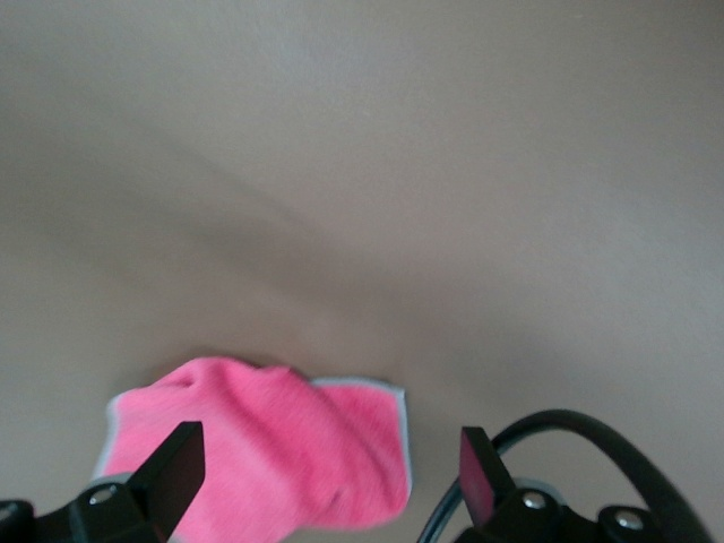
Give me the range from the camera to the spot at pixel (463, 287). 27.8 cm
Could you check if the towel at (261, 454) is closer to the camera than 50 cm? yep
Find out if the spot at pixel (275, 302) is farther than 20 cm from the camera yep
